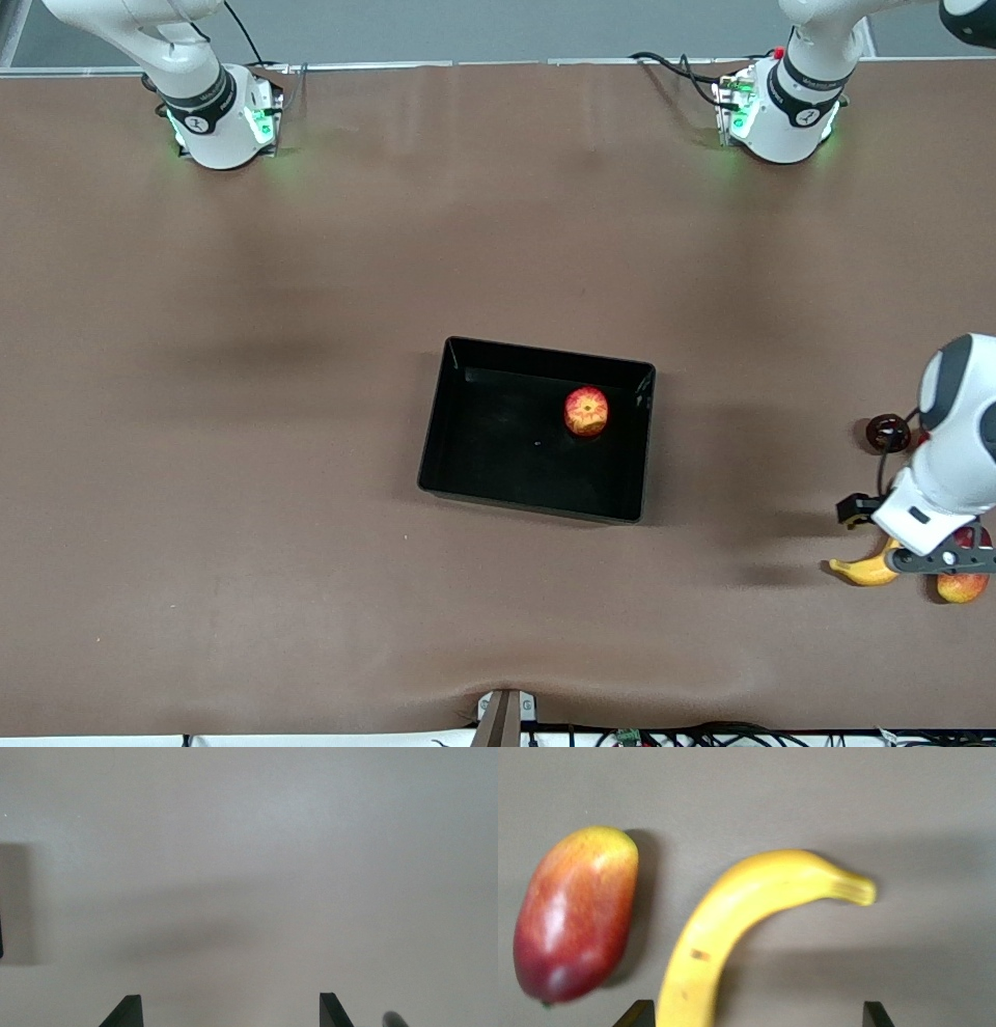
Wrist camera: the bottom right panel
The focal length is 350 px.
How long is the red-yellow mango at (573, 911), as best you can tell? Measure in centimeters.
I make the red-yellow mango at (573, 911) about 11.1 cm.
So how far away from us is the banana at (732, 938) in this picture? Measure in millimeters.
Estimated at 212 mm.
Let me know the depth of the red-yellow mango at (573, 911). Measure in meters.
That's 0.205 m.
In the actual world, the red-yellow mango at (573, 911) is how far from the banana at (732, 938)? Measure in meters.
Around 0.094 m, point to point.
